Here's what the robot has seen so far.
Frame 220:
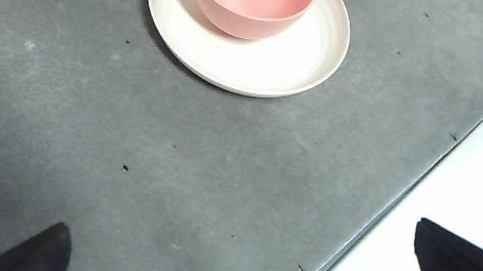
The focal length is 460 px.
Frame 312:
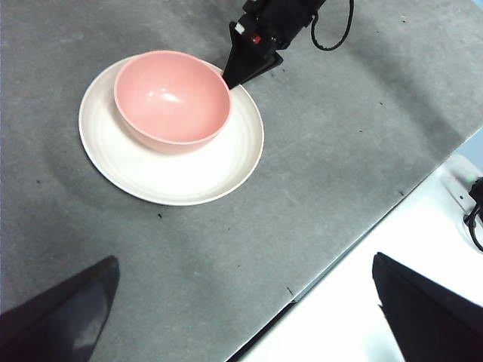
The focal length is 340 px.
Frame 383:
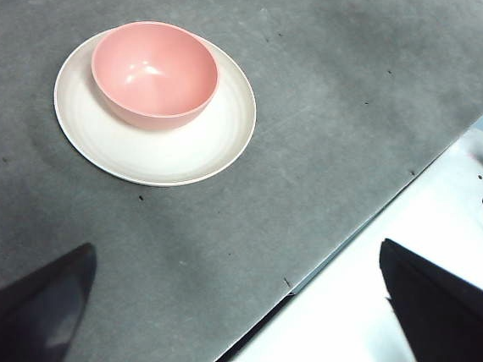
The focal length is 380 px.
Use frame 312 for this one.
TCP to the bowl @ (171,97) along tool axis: 33.2 centimeters
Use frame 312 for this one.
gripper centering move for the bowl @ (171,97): 9.5 centimeters left, then 2.0 centimeters up
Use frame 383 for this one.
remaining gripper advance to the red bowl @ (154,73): 33.0 centimeters
